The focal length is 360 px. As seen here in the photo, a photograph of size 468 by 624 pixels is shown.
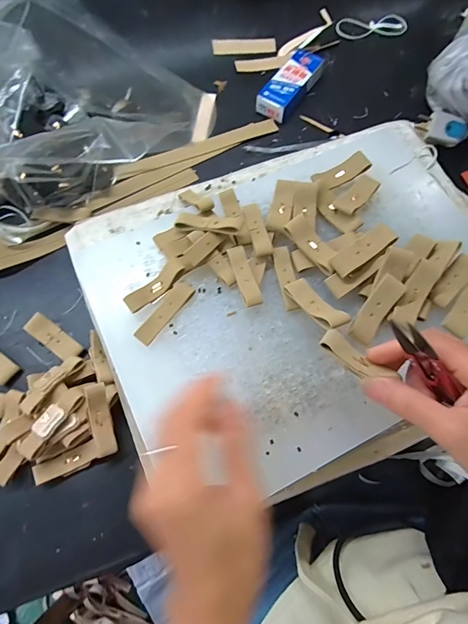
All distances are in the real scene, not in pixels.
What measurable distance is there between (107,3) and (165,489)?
1.854 ft

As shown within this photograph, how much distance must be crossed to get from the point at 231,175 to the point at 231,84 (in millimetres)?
179

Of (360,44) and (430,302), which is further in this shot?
(360,44)

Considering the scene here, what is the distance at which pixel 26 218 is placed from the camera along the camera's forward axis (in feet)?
1.207

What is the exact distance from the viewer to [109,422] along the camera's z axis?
11.88 inches

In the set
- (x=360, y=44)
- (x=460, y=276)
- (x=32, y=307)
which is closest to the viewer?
(x=460, y=276)

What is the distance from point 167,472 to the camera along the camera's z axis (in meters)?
0.193

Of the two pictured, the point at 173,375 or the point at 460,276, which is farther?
the point at 460,276

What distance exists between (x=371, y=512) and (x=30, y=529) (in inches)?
12.94

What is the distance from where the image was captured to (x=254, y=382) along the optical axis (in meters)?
0.290

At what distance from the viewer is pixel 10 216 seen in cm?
36.7

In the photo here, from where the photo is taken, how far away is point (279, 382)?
0.291 meters

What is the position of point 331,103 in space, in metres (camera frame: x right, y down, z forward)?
(0.130, -0.279, 0.475)

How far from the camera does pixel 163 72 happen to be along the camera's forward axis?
467 millimetres

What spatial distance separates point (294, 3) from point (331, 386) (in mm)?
541

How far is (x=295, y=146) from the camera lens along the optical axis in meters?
0.436

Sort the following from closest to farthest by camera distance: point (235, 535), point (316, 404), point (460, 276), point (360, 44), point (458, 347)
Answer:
point (235, 535), point (458, 347), point (316, 404), point (460, 276), point (360, 44)

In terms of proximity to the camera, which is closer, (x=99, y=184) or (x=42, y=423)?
(x=42, y=423)

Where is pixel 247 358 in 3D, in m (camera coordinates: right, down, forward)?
(0.011, 0.039, 0.298)

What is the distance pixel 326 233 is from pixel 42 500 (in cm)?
34.2

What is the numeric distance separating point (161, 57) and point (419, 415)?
51.3 centimetres

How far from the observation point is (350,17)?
52.8cm

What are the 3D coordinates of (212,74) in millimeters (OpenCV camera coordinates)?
(-29, -317, 476)
